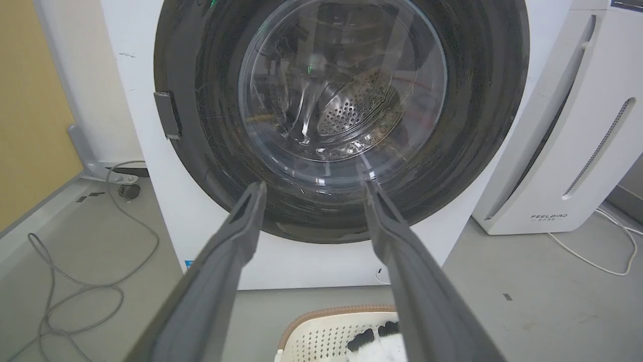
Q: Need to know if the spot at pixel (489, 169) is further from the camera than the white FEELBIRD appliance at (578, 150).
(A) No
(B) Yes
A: A
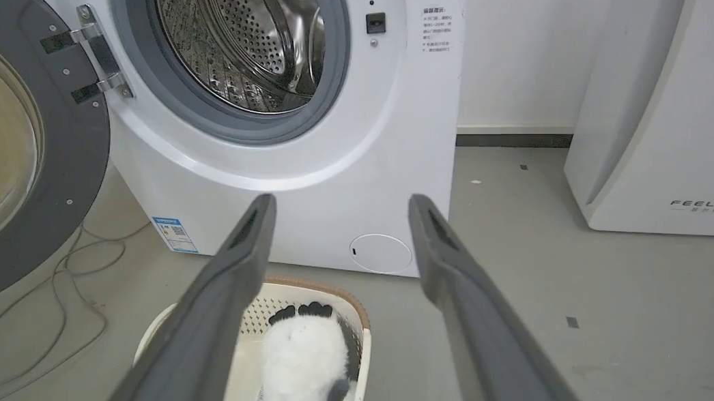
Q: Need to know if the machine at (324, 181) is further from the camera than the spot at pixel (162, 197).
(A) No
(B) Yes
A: A
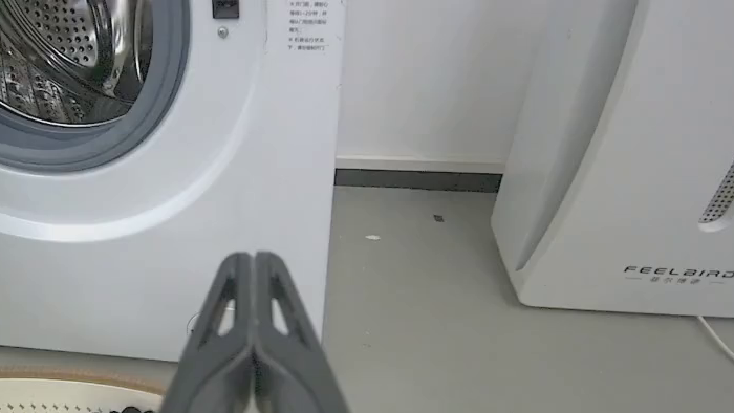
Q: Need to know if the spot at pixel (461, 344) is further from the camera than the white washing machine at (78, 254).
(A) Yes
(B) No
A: A
